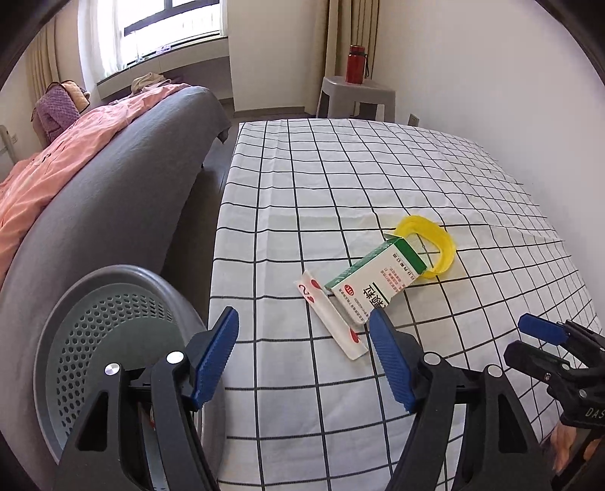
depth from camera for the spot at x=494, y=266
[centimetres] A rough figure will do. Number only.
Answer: 23
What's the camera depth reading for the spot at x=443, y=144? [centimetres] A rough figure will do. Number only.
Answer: 45
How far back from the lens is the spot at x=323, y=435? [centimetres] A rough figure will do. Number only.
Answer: 13
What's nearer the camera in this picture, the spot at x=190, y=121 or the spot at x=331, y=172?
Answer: spot at x=331, y=172
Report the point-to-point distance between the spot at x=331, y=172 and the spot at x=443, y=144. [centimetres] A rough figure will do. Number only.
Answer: 36
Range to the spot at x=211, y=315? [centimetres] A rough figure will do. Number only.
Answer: 18
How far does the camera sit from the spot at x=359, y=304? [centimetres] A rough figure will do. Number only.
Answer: 17
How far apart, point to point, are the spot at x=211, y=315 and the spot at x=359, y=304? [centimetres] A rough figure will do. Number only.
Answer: 12
